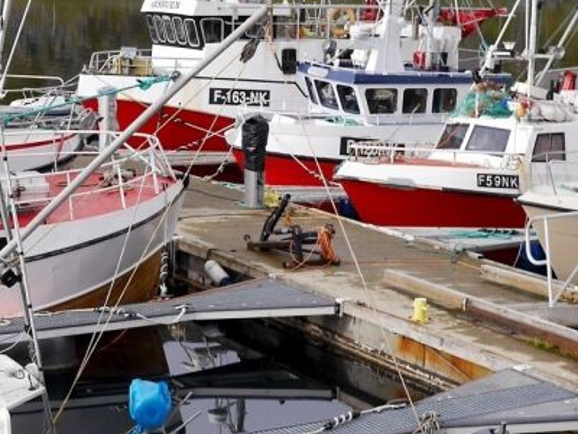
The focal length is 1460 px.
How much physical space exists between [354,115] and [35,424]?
14692 millimetres

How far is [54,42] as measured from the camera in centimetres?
6299

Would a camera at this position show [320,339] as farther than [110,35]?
No

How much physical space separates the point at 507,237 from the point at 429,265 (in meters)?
3.69

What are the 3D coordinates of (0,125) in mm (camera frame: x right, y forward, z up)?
(-2411, 12152, 770)

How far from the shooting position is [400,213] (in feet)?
86.4

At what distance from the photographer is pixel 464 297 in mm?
19281

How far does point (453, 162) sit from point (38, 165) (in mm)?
7545

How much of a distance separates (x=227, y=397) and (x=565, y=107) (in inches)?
398

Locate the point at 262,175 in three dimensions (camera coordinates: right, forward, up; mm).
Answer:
(-481, 26225, 736)

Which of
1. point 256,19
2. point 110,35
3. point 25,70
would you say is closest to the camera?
point 256,19

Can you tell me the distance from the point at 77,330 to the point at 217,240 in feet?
17.6

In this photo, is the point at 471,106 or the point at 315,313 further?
the point at 471,106

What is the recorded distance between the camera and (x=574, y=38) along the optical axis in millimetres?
72081

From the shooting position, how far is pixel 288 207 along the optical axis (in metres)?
25.4

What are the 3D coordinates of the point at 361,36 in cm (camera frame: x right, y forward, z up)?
(161, 3276, 399)

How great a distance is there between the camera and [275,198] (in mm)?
28059

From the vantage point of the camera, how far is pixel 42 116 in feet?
112

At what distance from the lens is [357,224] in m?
25.1

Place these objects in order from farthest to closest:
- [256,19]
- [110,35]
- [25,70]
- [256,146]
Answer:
[110,35] → [25,70] → [256,146] → [256,19]

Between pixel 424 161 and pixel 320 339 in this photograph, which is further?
pixel 424 161

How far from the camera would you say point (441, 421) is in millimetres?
14960

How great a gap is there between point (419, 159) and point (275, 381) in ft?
26.4
